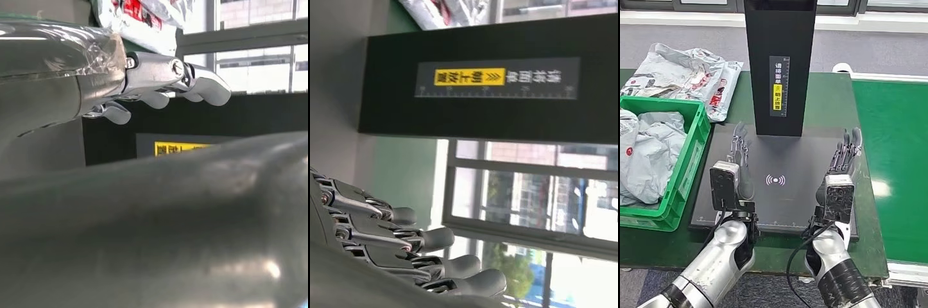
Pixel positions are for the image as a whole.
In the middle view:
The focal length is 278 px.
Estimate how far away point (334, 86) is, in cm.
36.6
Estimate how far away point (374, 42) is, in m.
0.413
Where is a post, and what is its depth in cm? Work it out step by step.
Position in the image: (535, 83)
Opposite edges: (539, 20), (539, 141)
Size in the image = 141 - 20 = 121 px
Actual size ≈ 14.5 cm
Distance = focal length * actual size / size in the image = 278 * 14.5 / 121 = 33.3 cm
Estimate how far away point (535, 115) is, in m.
0.322
